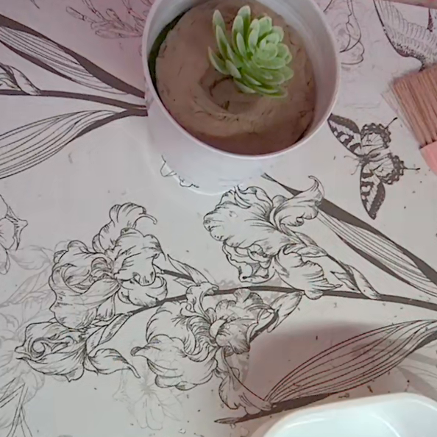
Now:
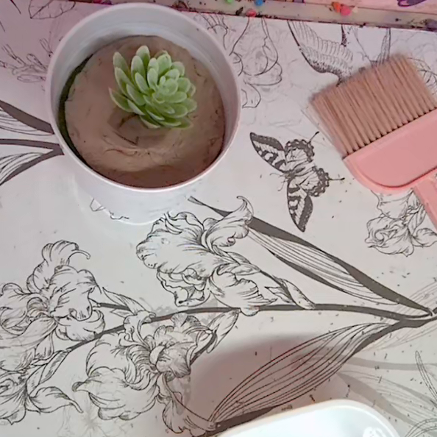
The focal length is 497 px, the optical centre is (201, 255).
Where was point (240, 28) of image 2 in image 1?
[324, 2]
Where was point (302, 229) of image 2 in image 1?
[372, 216]
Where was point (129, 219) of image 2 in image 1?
[199, 188]
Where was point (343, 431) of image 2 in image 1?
[402, 426]
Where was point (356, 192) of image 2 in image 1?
[431, 184]
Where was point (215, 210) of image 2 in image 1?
[285, 188]
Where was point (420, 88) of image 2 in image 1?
out of view
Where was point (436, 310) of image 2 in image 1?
out of view
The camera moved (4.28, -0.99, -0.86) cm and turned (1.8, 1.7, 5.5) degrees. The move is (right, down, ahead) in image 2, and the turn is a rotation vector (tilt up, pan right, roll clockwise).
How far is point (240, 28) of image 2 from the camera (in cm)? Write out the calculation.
Same point in image 1: (324, 2)
Lens distortion: small, but non-square pixels can throw off triangulation
Depth ≈ 48.4 cm
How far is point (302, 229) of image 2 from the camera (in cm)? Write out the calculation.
Same point in image 1: (372, 216)
Lens distortion: small
Corrected for the turn = (372, 216) rotated by (-1.8, -1.7, -5.5) degrees = (352, 217)
Parallax in x = 352 - 302 = 50 px
Pixels from centre = 352 - 201 = 151 px
Depth = (focal length * move right - pixels from centre * move ahead) / parallax = (497 * 4.28 - 151 * (-0.86)) / 50 = (2127.16 - (-129.86)) / 50 = 2257.02 / 50 = 45.1 cm
